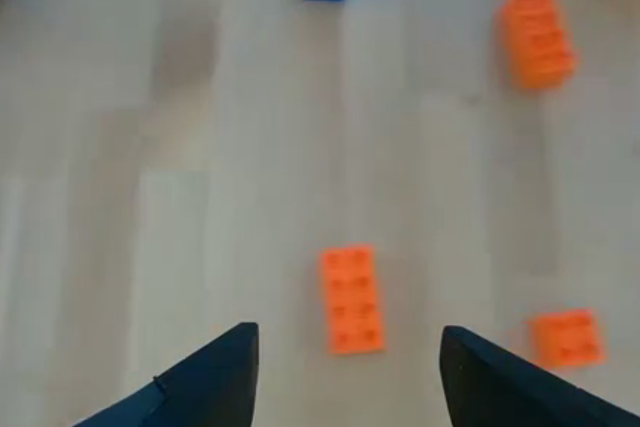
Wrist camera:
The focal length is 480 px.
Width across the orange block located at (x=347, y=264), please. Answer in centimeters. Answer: 3.1 cm
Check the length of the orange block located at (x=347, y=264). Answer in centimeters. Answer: 6.3 cm
